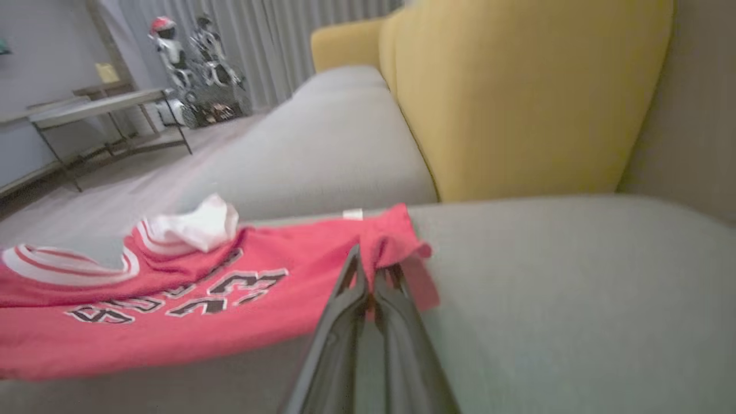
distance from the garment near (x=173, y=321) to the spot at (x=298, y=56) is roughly 144.8 in
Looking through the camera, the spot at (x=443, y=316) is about 8.8 in away.
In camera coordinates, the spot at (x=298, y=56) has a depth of 125.8 in.
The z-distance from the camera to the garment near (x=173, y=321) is 8.3 in.
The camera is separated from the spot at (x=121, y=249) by 14.3 in.
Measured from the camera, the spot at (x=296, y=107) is 43.8 in away.
